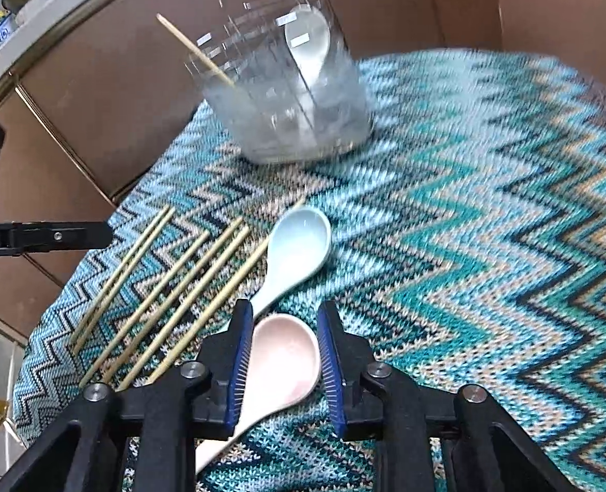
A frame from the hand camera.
Input: From the camera, how far is point (216, 350)? Report lengths in inches. No need to be exact.
Output: 3
Input: Tell me the distance from the viewpoint to the cloth-covered table at (510, 264). Report lengths in inches. No need to be exact.
Output: 7
Input: Could you estimate how far the holder at (293, 104) is from the camera? Report lengths in inches. No need to be exact.
Output: 9
Input: Estimate the distance that separates the cloth-covered table at (510, 264) and the holder at (293, 104). Report lengths in inches. No need to be exact.
Output: 8
Input: distance camera point (304, 21)
Report lengths in inches. No need to be exact.
Output: 8
Input: If I'm looking through this camera, how far away is point (502, 354)? Report lengths in inches. No need to be exact.
Output: 6
Input: Depth check: is point (184, 88) in front of point (293, 47) from the camera's point of view? Yes or no?
Output: no
Input: how far between point (216, 350) and point (376, 87)
Report lengths in inches. No need to be exact.
Output: 14
